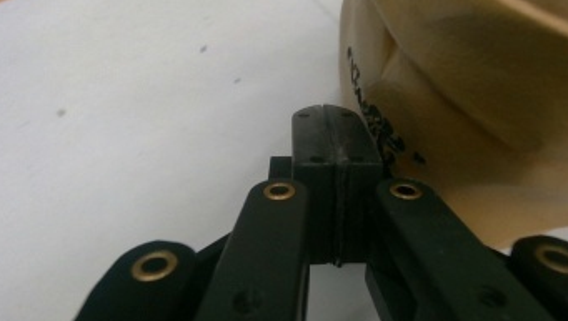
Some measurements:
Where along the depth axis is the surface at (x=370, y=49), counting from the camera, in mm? 92
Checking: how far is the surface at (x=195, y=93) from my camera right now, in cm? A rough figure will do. 19
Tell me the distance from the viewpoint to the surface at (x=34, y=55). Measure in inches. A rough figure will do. 7
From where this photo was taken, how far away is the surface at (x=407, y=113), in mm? 88
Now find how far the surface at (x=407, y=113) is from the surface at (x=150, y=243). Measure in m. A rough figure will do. 0.06
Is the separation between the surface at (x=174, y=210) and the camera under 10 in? Yes.
